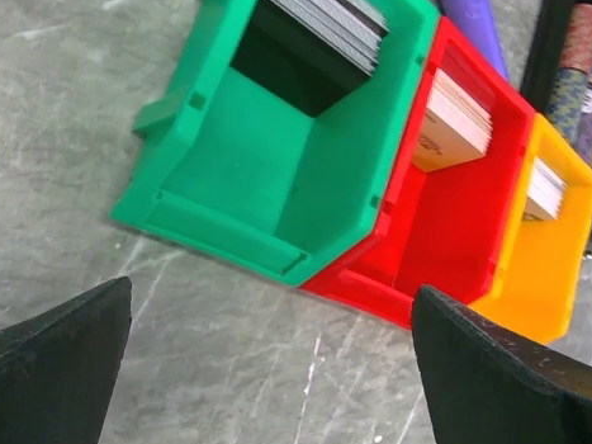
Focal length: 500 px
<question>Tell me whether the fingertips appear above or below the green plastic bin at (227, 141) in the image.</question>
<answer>below</answer>
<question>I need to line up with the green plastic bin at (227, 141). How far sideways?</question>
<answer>left by 34 millimeters</answer>
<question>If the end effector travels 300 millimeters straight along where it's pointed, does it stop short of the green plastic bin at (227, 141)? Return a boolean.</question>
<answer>false</answer>
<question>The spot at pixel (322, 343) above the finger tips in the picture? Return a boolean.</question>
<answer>false</answer>
